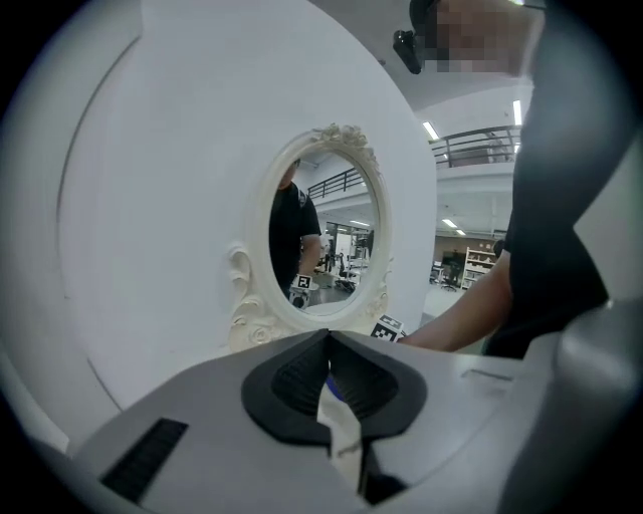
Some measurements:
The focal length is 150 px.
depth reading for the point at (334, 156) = 45 cm
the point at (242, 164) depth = 31 cm
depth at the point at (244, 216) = 34 cm
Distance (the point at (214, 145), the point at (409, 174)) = 89 cm
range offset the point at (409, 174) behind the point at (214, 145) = 46 cm
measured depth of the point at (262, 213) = 33 cm
